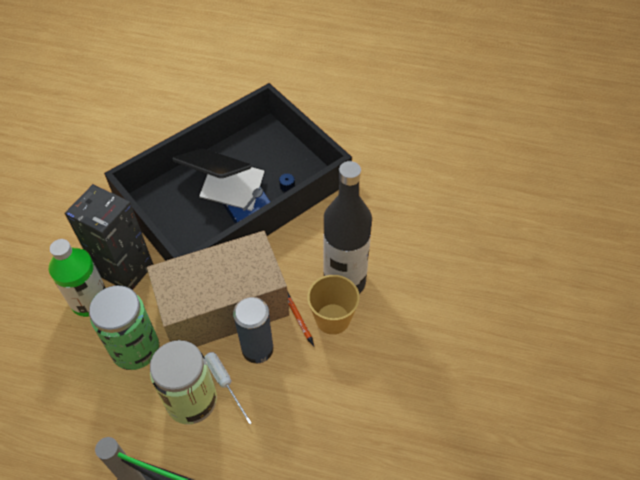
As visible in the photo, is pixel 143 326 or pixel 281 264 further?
pixel 281 264

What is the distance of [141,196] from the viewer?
131.6 cm

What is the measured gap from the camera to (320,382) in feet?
3.61

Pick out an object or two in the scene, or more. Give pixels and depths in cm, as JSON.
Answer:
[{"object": "bottle", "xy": [347, 230], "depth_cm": 102.8}]

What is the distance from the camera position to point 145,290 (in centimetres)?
120.0

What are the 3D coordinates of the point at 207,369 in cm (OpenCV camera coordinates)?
(-16.4, 18.9, 99.4)

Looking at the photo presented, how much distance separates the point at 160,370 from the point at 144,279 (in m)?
0.29

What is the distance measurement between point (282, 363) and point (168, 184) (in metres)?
0.44

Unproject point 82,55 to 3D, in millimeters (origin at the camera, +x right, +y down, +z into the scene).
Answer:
(-540, -420, 1553)

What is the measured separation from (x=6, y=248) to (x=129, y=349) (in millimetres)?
379

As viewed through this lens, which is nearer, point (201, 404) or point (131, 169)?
point (201, 404)

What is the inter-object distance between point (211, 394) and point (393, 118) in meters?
0.71

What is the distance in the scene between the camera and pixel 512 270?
1221 millimetres

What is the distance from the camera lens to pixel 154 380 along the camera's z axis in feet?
3.14

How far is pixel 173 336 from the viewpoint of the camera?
1.08 m

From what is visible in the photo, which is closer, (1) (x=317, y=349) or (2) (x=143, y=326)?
(2) (x=143, y=326)

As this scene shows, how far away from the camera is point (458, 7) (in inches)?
64.81

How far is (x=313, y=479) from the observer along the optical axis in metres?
1.01
